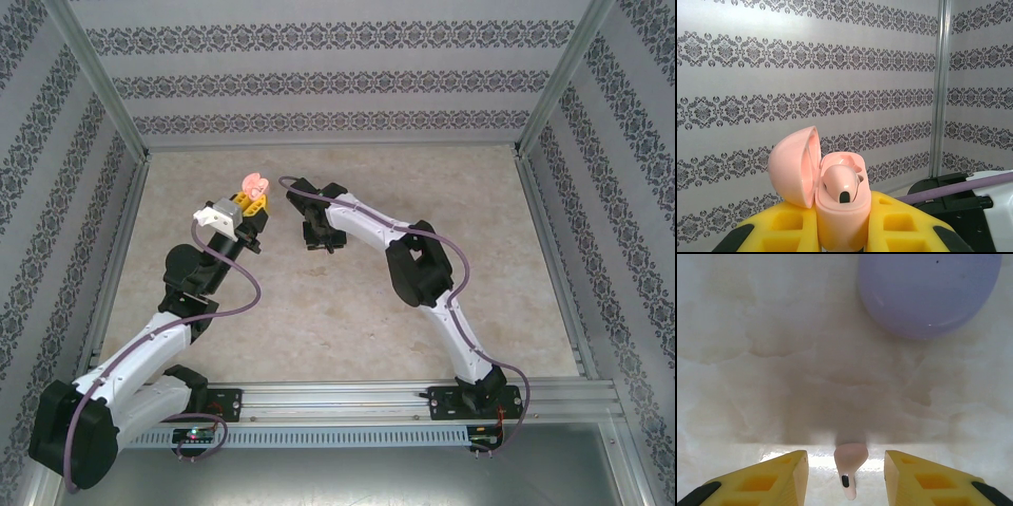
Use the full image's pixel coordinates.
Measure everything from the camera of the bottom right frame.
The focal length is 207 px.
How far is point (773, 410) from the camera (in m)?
0.099
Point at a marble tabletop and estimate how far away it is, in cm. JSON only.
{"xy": [756, 359], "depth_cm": 9.4}
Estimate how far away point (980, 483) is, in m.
0.062
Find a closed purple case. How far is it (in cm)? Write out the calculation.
Location: (929, 291)
Edge pixels: (861, 296), (988, 296)
Apparent size = 988 − 861 = 127 px
Physical size ≈ 4.4 cm
Distance = focal length × physical size ÷ apparent size = 207 × 4.4 ÷ 127 = 7.2 cm
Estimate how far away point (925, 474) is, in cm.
7.0
